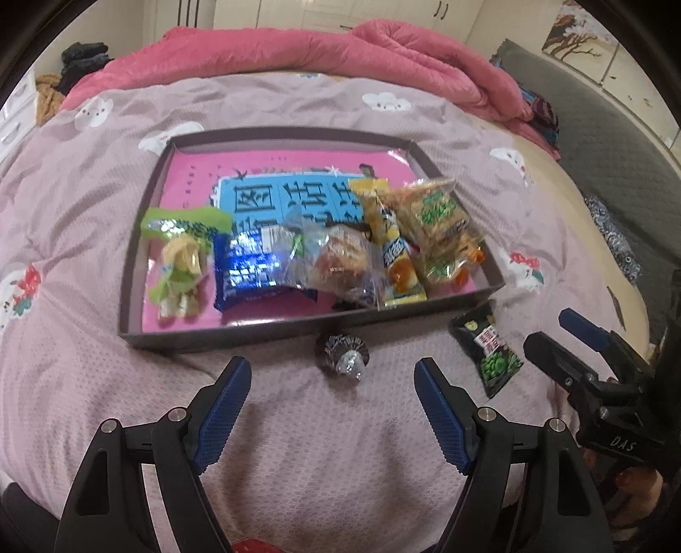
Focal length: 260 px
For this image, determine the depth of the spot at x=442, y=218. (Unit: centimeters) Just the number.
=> 17.7
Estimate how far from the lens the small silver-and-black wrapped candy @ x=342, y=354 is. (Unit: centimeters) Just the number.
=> 15.0
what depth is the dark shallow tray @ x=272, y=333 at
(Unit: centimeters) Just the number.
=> 15.5
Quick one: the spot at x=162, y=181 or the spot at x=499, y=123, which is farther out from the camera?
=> spot at x=499, y=123
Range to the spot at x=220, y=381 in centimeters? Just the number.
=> 9.1
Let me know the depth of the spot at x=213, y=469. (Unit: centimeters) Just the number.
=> 11.8
